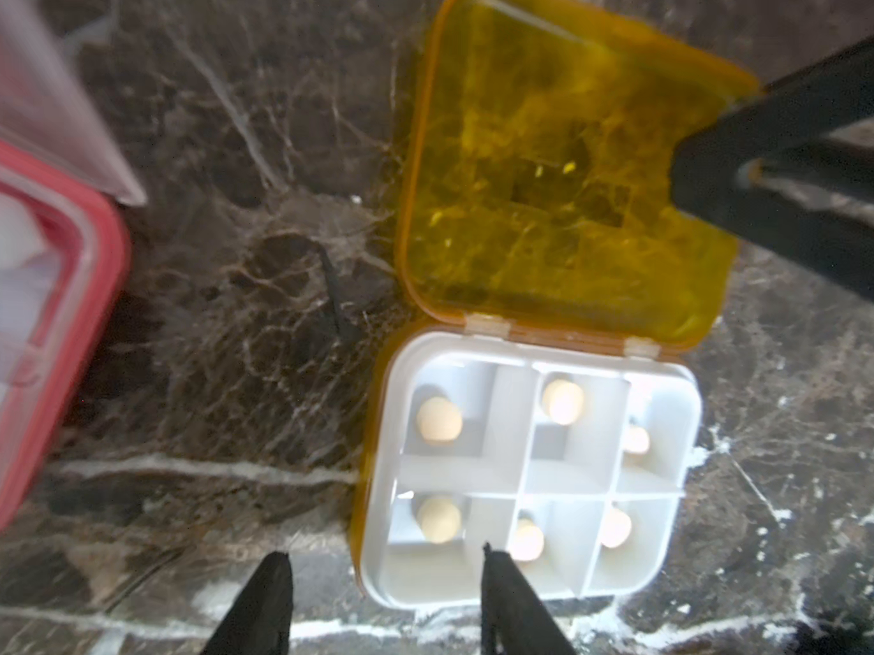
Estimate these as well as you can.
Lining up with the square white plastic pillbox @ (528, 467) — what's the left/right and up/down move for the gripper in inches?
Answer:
Translate 1.4 inches to the right and 0.6 inches up.
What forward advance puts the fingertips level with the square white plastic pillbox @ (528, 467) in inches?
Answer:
0.7 inches ahead.
